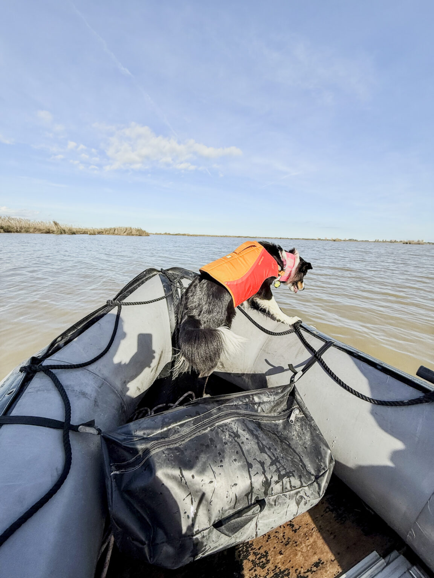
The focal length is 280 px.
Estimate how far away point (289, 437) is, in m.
0.819
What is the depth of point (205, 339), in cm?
124.6
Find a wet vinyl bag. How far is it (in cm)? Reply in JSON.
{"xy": [213, 474], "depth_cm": 69.9}
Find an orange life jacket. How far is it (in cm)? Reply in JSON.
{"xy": [243, 270], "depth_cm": 141.0}
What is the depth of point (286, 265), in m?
1.895
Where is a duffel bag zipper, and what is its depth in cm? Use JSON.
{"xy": [204, 428], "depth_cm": 75.6}
